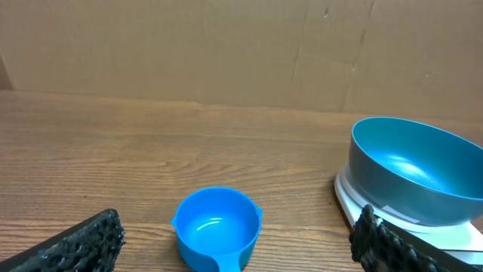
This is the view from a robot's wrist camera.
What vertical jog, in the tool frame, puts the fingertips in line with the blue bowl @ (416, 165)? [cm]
Move the gripper 12.3cm down.
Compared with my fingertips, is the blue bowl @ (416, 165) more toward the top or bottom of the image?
The blue bowl @ (416, 165) is closer to the top edge than the fingertips.
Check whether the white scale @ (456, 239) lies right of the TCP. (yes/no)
Yes
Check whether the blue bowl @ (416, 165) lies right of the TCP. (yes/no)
Yes
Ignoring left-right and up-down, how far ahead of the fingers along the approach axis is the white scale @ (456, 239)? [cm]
Estimated 13.1cm.
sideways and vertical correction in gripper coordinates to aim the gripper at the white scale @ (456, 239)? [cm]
Move 24.9cm to the right and 15.8cm down.
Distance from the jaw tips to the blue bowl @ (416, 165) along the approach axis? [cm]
Estimated 23.3cm.
